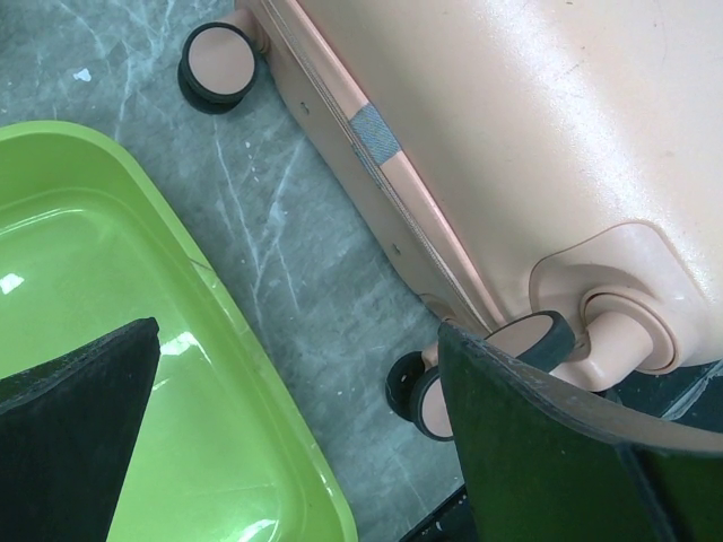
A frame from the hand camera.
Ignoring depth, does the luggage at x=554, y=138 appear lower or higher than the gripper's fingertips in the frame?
The luggage at x=554, y=138 is higher in the frame.
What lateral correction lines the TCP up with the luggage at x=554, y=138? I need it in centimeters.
Best guess: 10.2 cm to the right.
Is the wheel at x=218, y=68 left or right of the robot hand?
That's left.
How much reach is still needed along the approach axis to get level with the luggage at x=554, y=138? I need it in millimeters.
87 mm more.
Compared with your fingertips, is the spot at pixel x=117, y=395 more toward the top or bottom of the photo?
The spot at pixel x=117, y=395 is closer to the bottom edge than the fingertips.
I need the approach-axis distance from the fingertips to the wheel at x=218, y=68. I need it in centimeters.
Approximately 25.1 cm.
